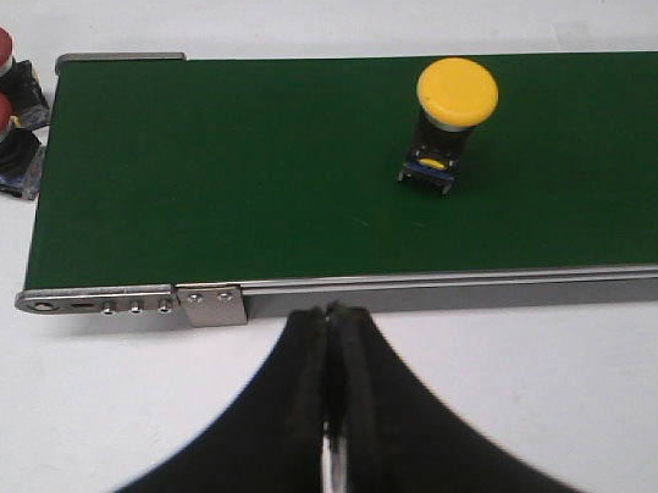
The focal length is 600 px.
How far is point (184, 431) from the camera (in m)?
0.345
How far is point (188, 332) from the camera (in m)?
0.370
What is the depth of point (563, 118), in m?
0.370
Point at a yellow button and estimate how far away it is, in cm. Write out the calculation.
Position in the image: (458, 89)
Edges: (418, 92), (497, 92)
Size in the image = 497 − 418 = 79 px
True size ≈ 3.7 cm
Distance = focal length × true size ÷ size in the image = 600 × 3.7 ÷ 79 = 28.1 cm
